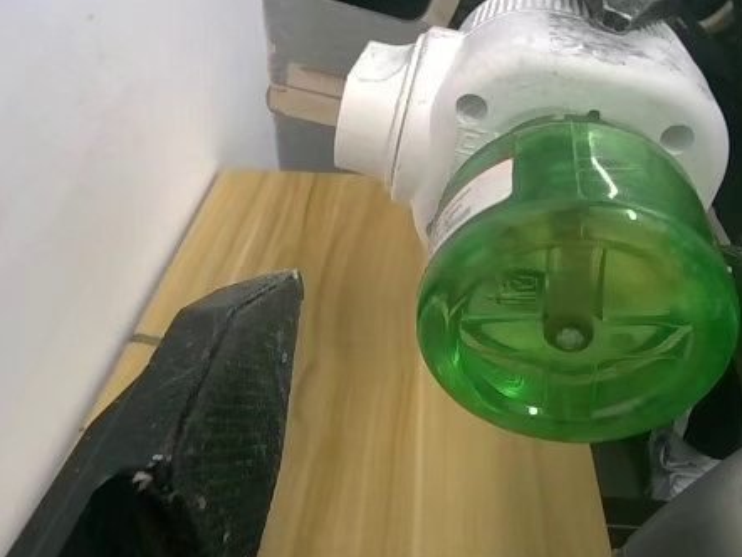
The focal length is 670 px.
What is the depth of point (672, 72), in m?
0.11
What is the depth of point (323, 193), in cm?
57.2
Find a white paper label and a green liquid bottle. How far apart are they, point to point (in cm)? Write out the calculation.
White paper label: at (485, 190), depth ≈ 9.7 cm
Green liquid bottle: at (580, 302), depth ≈ 9.2 cm
Gap in the image plane ≈ 2.0 cm
Depth gap = 9.7 - 9.2 = 0.5 cm
Distance = √(gap in the image plane² + depth gap²) = √(2.0² + 0.5²) = 2.1 cm
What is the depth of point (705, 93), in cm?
11.3
